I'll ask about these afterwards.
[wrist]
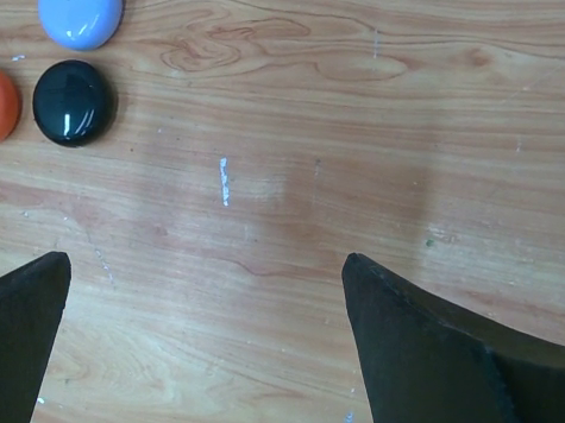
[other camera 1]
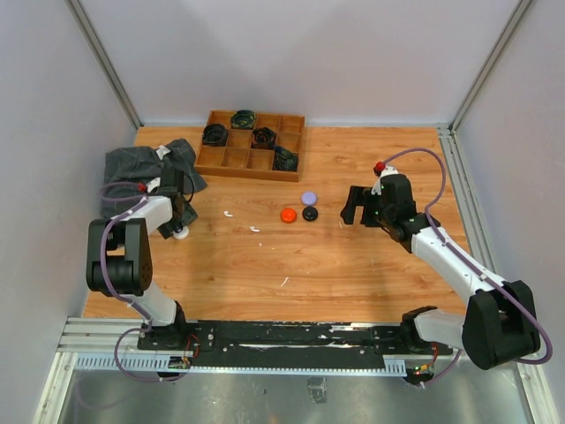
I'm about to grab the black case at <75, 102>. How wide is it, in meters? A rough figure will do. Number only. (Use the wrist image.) 0.05
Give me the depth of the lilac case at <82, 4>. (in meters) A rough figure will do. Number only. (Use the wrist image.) 0.25
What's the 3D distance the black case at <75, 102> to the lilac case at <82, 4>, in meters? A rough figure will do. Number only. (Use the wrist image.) 0.05
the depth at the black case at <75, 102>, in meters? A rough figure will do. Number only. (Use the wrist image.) 0.25
